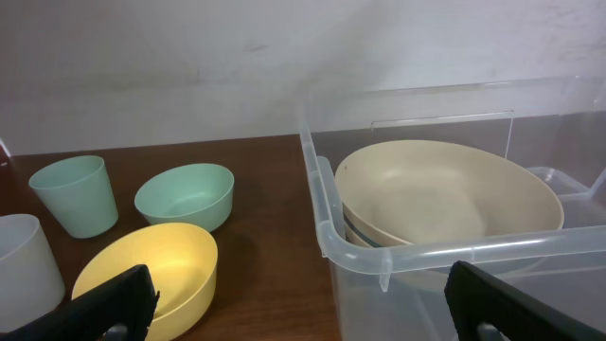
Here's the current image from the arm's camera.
Prompt: Where should a robot be, left or right of the teal bowl seen at [186, 195], to pull it away from the side edge of the picture it's nearest?
[A] left [B] right
Response: [B]

Prompt: Within the frame, could more equal-width items be lined up side by side to the left of the teal bowl seen at [186, 195] than to its right?
[A] yes [B] no
Response: [B]

